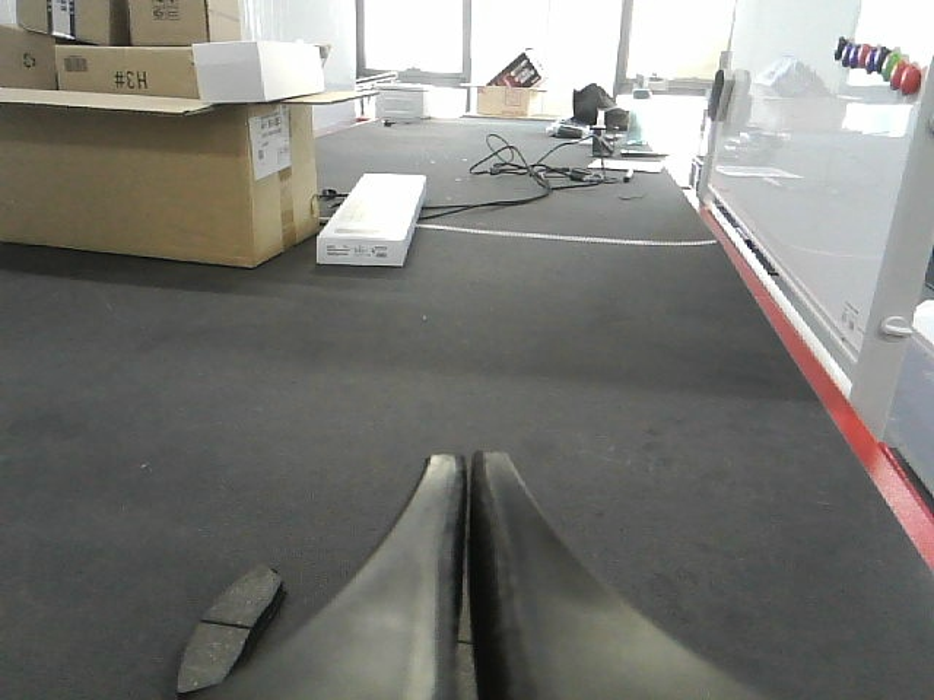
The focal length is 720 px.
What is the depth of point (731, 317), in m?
0.984
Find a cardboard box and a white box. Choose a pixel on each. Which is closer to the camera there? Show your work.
Cardboard box: pixel (190, 25), depth ≈ 132.7 cm
White box: pixel (238, 72), depth ≈ 100.7 cm
Depths: 100.7 < 132.7
Closer to the camera: white box
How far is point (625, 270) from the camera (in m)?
1.178
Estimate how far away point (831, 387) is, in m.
0.790
